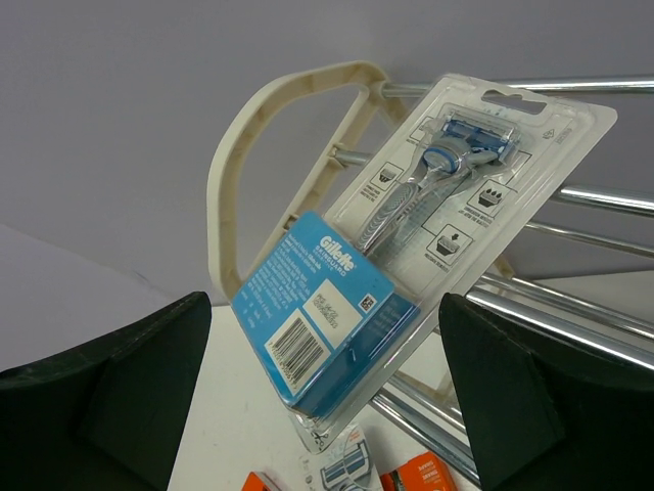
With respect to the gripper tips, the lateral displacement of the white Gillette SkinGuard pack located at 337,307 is 0.9cm right.
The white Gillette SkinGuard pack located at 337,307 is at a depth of 18.1cm.
